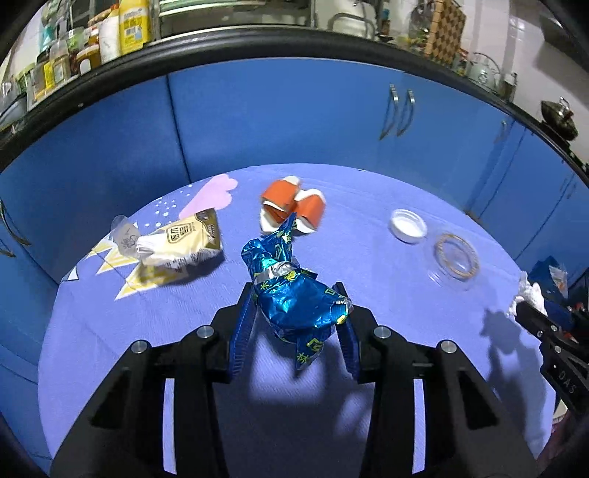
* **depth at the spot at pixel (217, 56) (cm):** 18.4
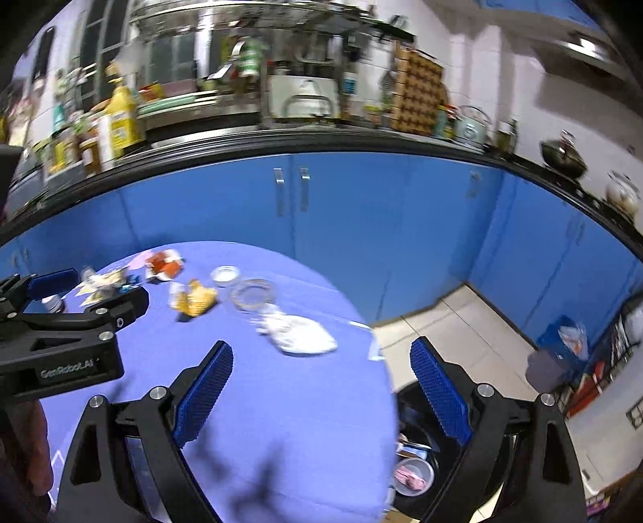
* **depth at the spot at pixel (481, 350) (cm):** 93.4
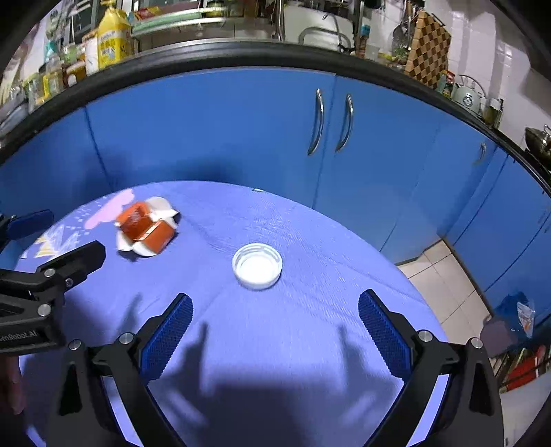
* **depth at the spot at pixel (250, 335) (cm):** 13.7
